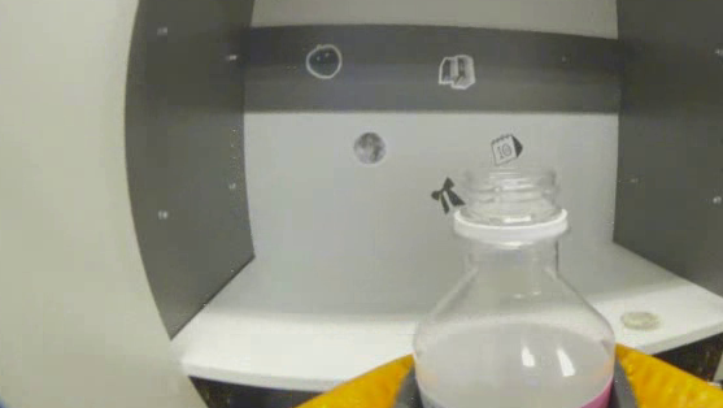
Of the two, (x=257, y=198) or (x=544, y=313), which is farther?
(x=257, y=198)

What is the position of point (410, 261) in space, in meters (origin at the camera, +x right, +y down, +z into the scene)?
(0.042, 0.058, 0.364)

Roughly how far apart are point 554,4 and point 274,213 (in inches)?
12.72

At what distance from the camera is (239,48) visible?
31.9 cm

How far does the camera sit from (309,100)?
32.9 centimetres

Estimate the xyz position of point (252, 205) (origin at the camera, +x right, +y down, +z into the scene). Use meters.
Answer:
(-0.096, 0.004, 0.357)

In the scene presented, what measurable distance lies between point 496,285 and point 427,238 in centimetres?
26.1

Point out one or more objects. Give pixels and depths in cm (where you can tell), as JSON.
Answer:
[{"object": "clear bottle", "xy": [513, 320]}, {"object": "open cabinet", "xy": [435, 60], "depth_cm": 31.3}, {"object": "small round disc", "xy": [640, 320]}]

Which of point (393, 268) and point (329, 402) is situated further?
point (393, 268)

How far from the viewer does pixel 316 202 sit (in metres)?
0.35

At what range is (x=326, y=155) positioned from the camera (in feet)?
1.11

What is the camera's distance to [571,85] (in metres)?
0.31

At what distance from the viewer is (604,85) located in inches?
12.12

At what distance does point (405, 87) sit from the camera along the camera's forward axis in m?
0.32

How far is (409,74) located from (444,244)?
0.17 metres

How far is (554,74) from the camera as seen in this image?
309mm

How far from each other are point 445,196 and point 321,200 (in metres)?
0.10

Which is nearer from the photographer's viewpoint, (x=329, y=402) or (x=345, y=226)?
(x=329, y=402)
